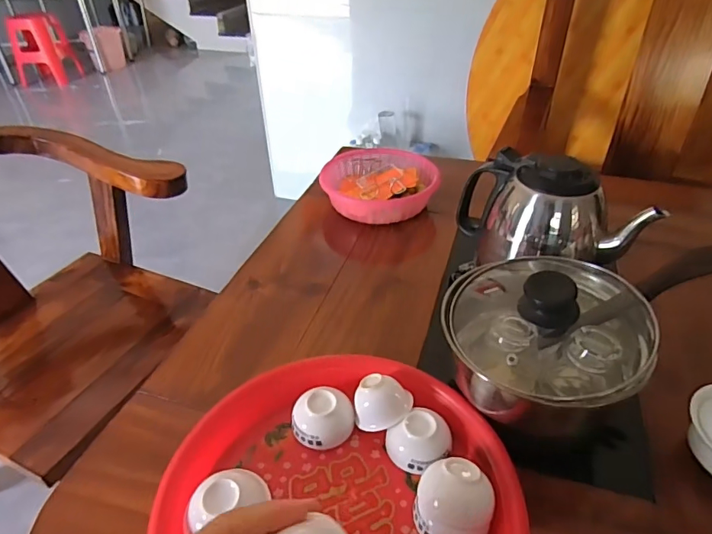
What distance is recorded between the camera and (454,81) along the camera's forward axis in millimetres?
1761

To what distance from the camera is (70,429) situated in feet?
2.606

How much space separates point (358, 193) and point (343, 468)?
0.412 m

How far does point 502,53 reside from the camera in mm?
1484

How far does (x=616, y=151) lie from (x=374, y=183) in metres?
0.963

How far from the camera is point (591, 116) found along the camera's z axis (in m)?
1.465

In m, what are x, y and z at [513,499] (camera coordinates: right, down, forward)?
(0.111, 0.163, 0.336)

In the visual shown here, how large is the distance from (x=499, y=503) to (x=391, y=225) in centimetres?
40.3

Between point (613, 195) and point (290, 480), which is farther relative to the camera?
point (613, 195)

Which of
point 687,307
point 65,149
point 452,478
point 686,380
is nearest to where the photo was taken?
point 452,478

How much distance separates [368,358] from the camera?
1.449ft

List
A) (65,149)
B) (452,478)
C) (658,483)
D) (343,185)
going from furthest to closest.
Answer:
(65,149) → (343,185) → (658,483) → (452,478)

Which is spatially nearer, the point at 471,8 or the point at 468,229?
the point at 468,229

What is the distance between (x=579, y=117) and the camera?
147.4 cm

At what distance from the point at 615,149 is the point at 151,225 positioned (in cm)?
180.5

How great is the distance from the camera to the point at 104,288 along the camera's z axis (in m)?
1.128

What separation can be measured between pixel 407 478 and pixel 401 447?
2.3cm

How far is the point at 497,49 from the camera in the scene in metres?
1.485

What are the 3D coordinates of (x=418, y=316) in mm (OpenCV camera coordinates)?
(68, 55, 523)

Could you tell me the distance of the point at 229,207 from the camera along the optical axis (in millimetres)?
2200

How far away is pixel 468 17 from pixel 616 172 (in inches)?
29.75

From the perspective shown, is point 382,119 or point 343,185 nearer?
point 343,185

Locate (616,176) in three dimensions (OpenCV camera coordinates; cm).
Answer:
(73.7, -25.6, 135.9)
